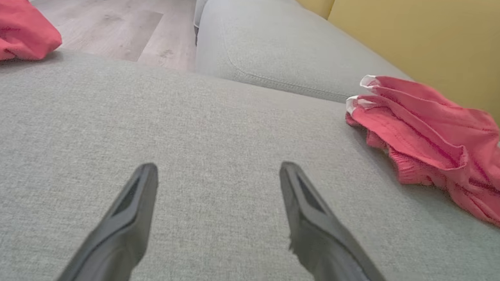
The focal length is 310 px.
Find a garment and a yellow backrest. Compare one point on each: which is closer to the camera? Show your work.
Garment: pixel (437, 136), depth ≈ 27.3 cm
Yellow backrest: pixel (468, 22), depth ≈ 76.1 cm
Comparison: 27.3 < 76.1
Closer: garment
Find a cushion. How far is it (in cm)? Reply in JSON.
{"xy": [295, 56], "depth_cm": 68.9}
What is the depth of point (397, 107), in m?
0.30
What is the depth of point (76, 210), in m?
0.19
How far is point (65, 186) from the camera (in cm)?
19.9
